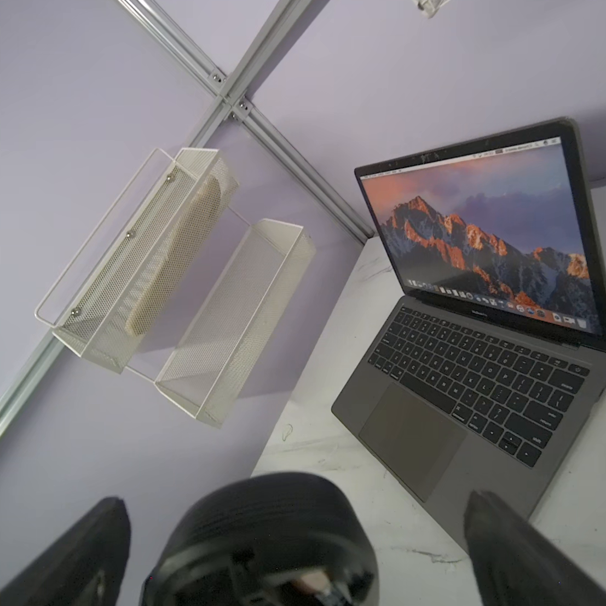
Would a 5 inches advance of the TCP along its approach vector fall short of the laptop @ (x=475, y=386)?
yep
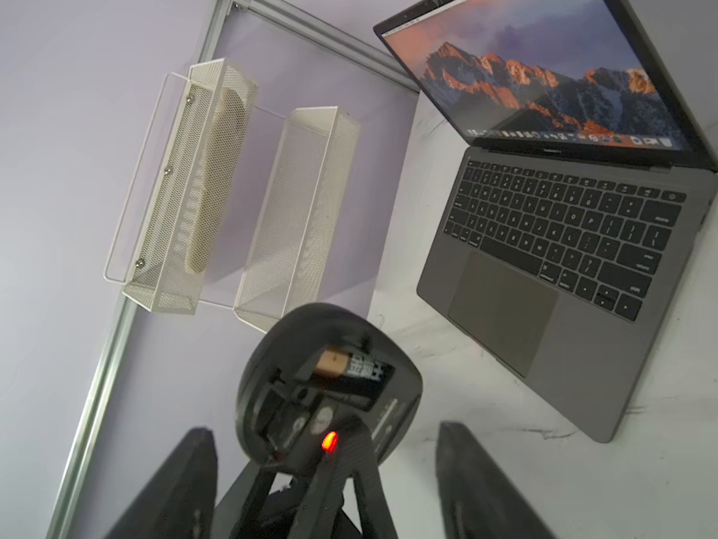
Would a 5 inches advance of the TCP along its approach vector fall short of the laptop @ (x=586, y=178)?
yep
